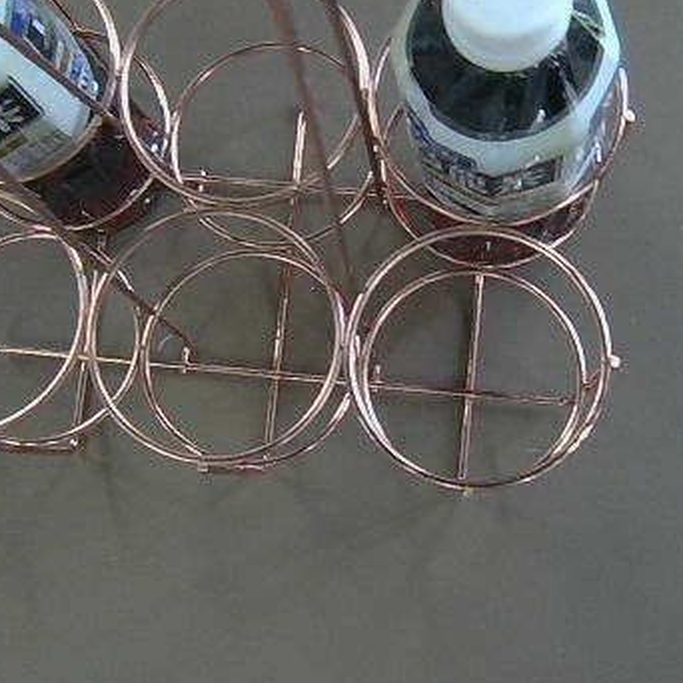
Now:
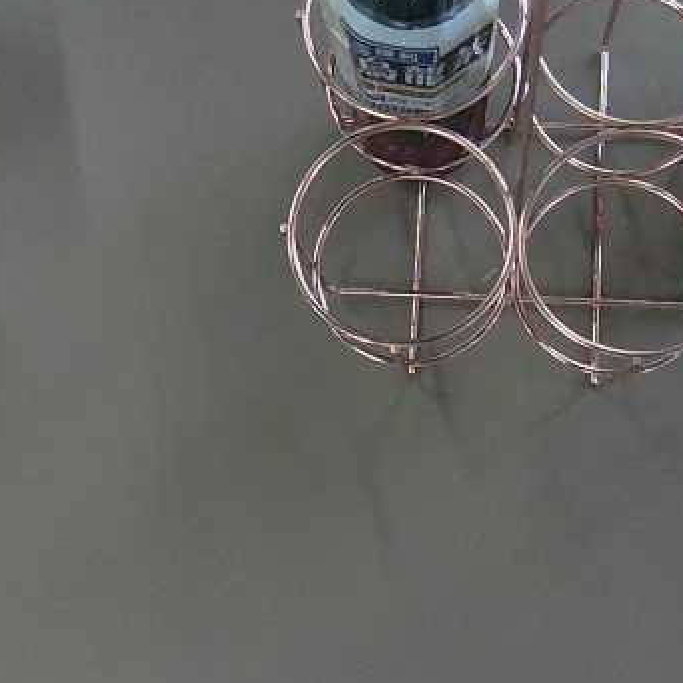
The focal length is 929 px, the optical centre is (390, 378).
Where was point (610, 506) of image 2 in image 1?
[273, 595]
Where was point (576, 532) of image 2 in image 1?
[235, 622]
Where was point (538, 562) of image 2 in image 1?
[192, 653]
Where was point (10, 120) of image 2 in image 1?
out of view
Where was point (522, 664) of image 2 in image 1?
out of view
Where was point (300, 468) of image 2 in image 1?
out of view
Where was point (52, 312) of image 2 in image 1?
out of view
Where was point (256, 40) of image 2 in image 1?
out of view
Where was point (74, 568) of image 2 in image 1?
out of view
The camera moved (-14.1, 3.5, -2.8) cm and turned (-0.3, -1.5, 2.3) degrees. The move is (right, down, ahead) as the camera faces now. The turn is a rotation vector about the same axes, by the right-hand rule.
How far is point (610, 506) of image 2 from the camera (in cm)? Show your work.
In image 1: (273, 595)
Lens distortion: small
With the camera's turn undone = (273, 595) rotated by (0.3, 1.5, -2.3) degrees = (306, 593)
Disparity in x = 306 - 610 = -304 px
Pixels from centre = 306 - 390 = -84 px
Depth = (focal length × move right - pixels from centre × move ahead) / disparity = (929 × (-14.1) - (-84) × (-2.8)) / (-304) = (-13098.9 - 235.2) / (-304) = -13334.1 / (-304) = 43.9 cm
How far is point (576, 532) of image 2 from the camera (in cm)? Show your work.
In image 1: (235, 622)
Lens distortion: small
With the camera's turn undone = (235, 622) rotated by (0.3, 1.5, -2.3) degrees = (270, 621)
Disparity in x = 270 - 576 = -306 px
Pixels from centre = 270 - 390 = -120 px
Depth = (focal length × move right - pixels from centre × move ahead) / disparity = (929 × (-14.1) - (-120) × (-2.8)) / (-306) = (-13098.9 - 336) / (-306) = -13434.9 / (-306) = 43.9 cm
